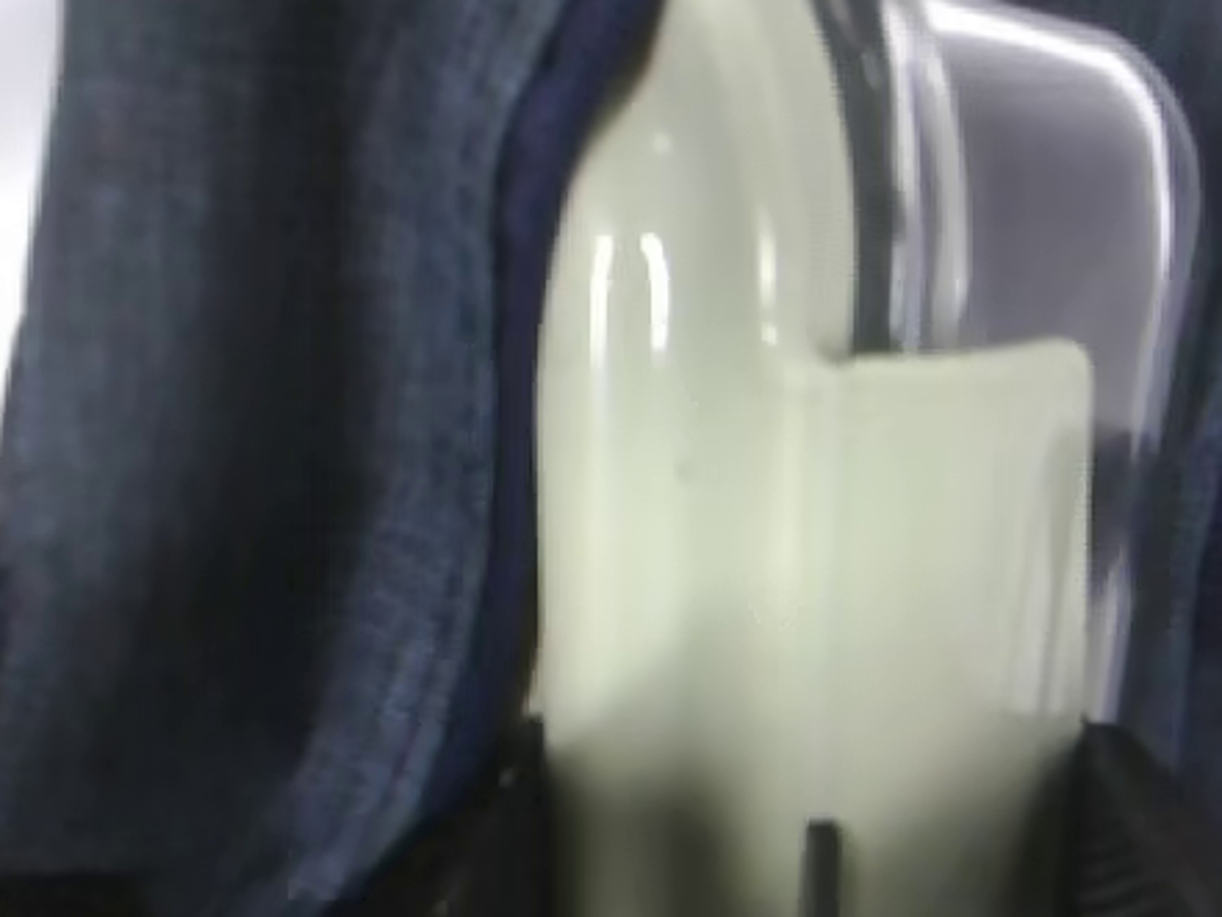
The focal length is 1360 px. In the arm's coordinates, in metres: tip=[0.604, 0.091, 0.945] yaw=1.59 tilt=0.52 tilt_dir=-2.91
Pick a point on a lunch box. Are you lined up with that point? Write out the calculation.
Lunch box: pixel (813, 646)
Spot straight below the gripper: (802, 824)
Offset right in the picture ≈ 0.004 m
Offset up in the picture ≈ 0.016 m
Picture right, in the arm's axes = (cos(yaw), sin(yaw)) = (cos(1.59), sin(1.59)) = (-0.019, 1.000)
Picture up, in the arm's axes = (-sin(yaw), cos(yaw)) = (-1.000, -0.019)
Move = offset right · picture right + offset up · picture up = 0.004 · (-0.019, 1.000) + 0.016 · (-1.000, -0.019) = (-0.016, 0.004) m
Goal = tip + move = (0.604, 0.091) + (-0.016, 0.004) = (0.588, 0.095) m
Length of the move = √((-0.016)² + 0.004²) = 0.016 m
Lined up (within 0.02 m)? 0.016 < 0.02, so yes
